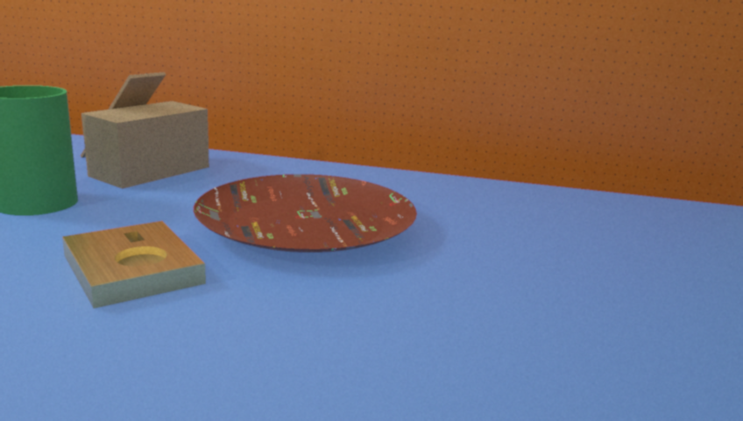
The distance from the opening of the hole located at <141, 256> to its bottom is 0.006 meters.
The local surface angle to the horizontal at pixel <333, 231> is 0°.
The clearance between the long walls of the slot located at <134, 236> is 0.011 meters.
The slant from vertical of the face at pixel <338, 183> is 59°.
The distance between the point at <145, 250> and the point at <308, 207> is 0.180 meters.
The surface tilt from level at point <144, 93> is 45°.
